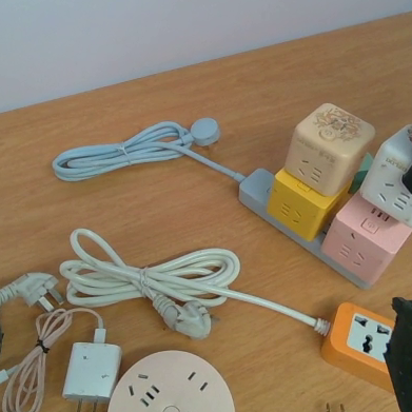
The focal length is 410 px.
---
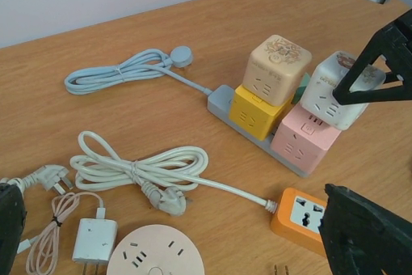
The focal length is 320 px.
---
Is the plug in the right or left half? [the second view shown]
Left.
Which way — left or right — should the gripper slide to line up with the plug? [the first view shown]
Left.
